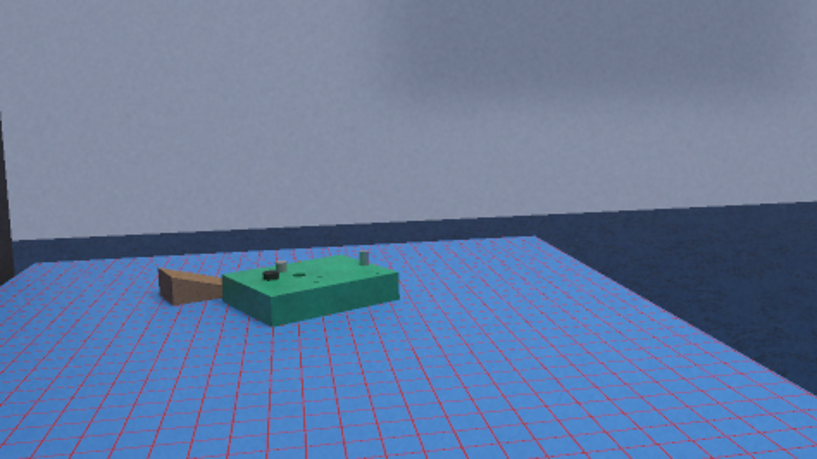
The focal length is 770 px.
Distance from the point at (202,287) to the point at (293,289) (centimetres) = 17.7
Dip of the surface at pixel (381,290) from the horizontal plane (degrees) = 90
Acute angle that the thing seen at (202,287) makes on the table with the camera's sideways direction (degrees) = 32
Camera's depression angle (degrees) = 10
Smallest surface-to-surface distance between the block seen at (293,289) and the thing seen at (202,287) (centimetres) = 1.6
